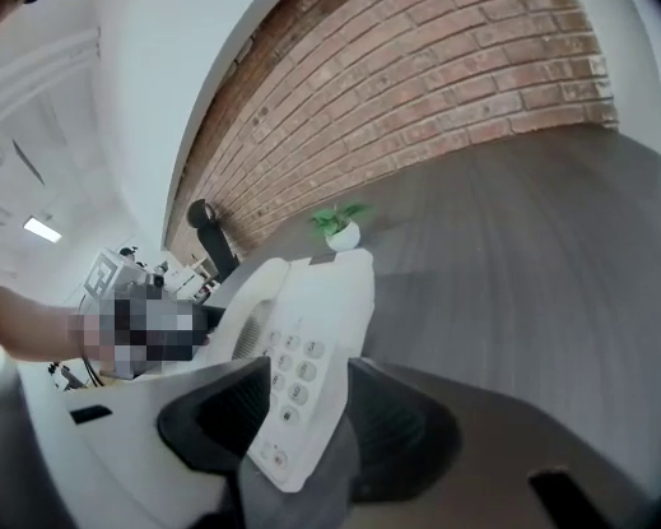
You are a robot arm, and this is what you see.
point-to-point distance the surface at column 482, row 286–the surface at column 390, row 413 ... 162 millimeters
lens-to-surface at column 438, row 245 distance ... 240 millimeters
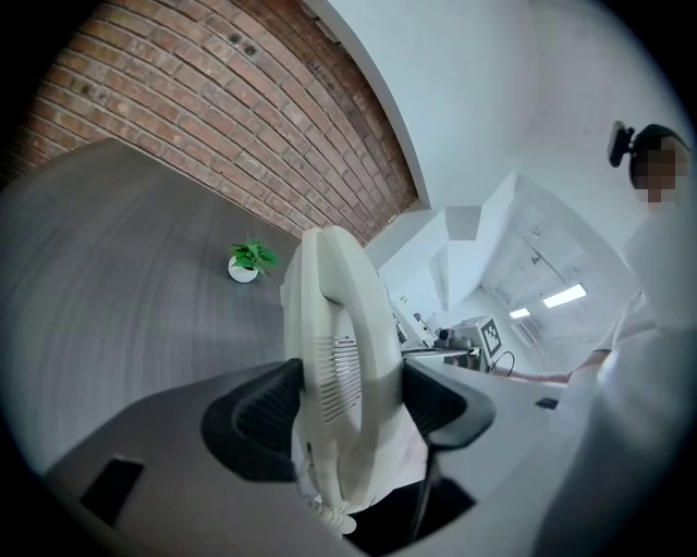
point-to-point distance the surface at column 373, row 156–the surface at column 362, row 239 ... 484 millimeters
lens-to-surface at column 487, row 324 distance ... 213 millimeters
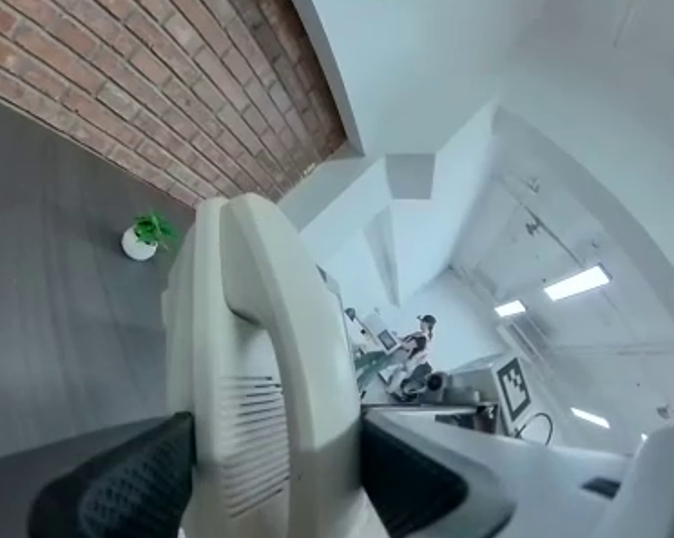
point-to-point distance the surface at column 73, row 149–the surface at column 381, row 201 ... 1329 millimeters
lens-to-surface at column 263, row 256 distance ... 101 millimeters
